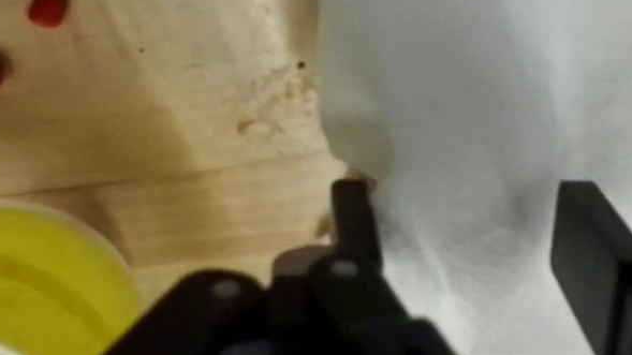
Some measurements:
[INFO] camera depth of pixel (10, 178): 198 mm
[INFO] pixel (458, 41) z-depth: 155 mm
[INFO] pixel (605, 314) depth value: 141 mm
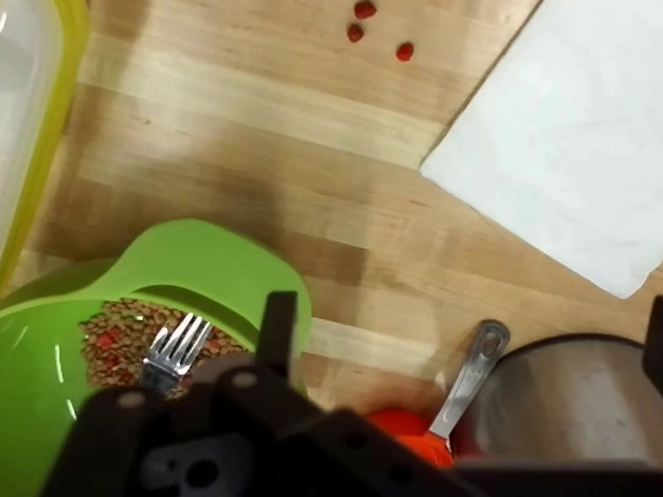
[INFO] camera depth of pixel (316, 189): 344 mm
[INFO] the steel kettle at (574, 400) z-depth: 337 mm
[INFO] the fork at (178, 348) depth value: 376 mm
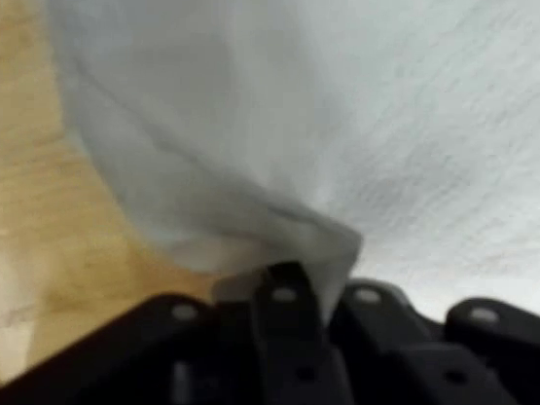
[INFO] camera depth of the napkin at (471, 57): 160 mm
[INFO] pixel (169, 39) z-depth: 153 mm
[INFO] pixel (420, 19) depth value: 156 mm
